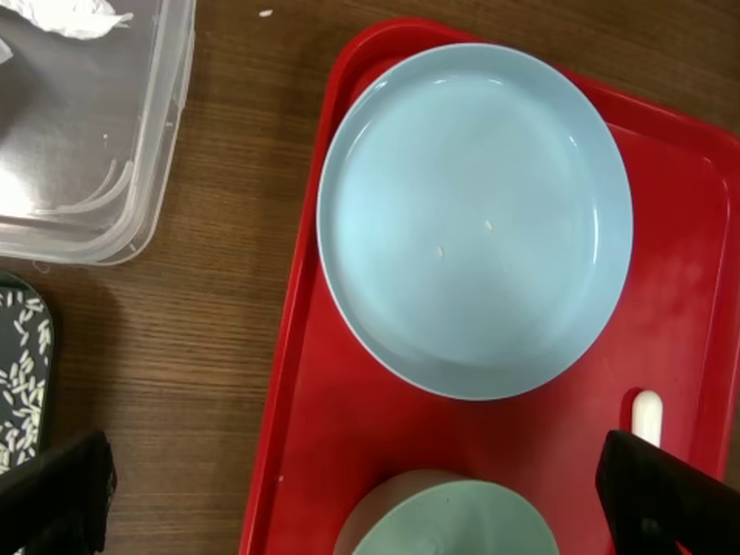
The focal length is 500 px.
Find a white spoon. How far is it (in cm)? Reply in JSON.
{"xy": [648, 415], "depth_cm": 30.9}
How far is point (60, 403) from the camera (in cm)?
22.7
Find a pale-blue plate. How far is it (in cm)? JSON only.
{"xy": [474, 216], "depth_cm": 27.7}
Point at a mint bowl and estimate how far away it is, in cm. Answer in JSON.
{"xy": [452, 523], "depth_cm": 27.3}
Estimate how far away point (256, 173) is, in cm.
24.9
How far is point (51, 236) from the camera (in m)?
0.221
